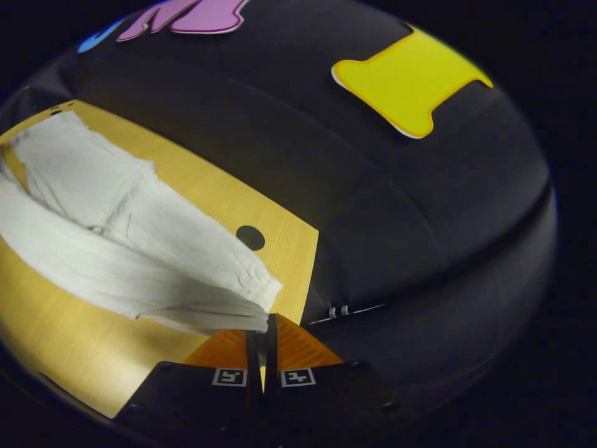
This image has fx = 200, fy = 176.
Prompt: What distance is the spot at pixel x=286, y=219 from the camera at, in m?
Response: Roughly 0.419 m.

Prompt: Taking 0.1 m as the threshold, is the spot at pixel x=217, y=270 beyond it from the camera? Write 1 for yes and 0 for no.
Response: 1

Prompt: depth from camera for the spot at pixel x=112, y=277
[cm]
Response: Roughly 14.5 cm.

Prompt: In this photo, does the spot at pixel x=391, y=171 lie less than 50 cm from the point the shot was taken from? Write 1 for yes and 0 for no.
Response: 1

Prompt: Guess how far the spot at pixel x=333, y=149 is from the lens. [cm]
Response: Roughly 29.1 cm.

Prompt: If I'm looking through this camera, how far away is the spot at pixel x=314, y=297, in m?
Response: Roughly 0.524 m.

